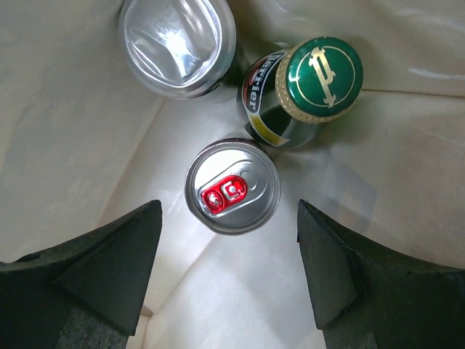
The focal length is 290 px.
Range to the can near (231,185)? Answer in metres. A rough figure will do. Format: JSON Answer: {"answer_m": 0.15}
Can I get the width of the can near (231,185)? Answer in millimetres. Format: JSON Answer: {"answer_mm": 52}
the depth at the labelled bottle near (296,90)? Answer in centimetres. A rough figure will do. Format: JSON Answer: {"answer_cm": 9}
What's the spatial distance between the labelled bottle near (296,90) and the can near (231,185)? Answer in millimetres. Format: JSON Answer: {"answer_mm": 72}
